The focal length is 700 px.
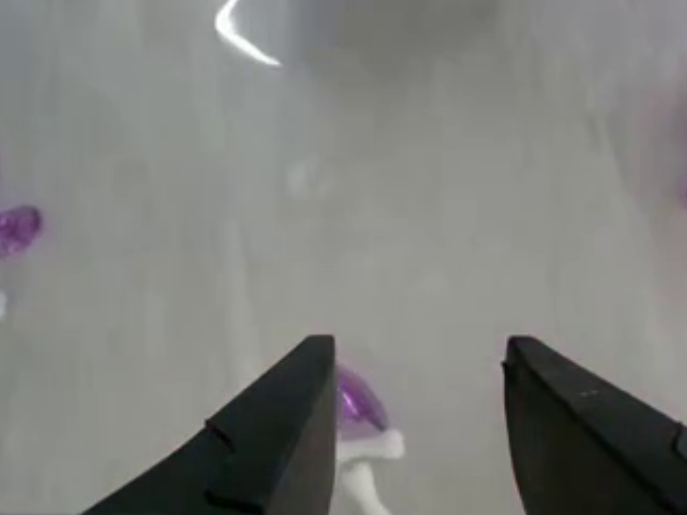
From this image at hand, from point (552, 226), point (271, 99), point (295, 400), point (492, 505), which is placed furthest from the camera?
point (271, 99)

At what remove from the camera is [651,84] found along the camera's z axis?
0.231 metres

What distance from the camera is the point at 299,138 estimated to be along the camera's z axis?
0.237 m

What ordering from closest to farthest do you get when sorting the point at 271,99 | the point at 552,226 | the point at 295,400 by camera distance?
1. the point at 295,400
2. the point at 552,226
3. the point at 271,99

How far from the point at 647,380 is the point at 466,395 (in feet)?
0.177

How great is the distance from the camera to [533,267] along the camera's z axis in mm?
217

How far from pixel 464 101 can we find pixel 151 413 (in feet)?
0.467

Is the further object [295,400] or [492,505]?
[492,505]

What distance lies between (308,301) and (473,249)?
0.054 m

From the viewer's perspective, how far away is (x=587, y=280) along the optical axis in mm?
215

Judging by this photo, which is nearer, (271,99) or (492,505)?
(492,505)

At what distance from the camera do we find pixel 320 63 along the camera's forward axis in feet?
0.802

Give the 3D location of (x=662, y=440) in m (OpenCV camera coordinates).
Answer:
(0.033, 0.019, 0.071)

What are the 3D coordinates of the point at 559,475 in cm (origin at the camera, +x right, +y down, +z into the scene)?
(2.6, 2.6, 8.3)

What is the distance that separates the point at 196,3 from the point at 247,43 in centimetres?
2.7

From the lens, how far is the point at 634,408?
0.079 metres

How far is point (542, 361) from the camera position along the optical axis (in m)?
0.095

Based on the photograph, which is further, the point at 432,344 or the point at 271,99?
the point at 271,99

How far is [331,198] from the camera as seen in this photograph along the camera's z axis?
0.230m

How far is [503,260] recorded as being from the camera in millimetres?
219

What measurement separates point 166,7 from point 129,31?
16 millimetres

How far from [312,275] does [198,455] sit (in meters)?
0.154

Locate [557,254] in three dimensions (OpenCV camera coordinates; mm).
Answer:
(67, -1, 218)
